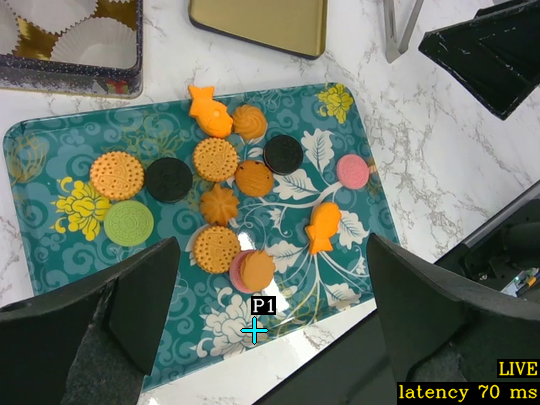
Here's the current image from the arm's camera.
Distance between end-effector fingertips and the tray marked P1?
approx. 0.226m
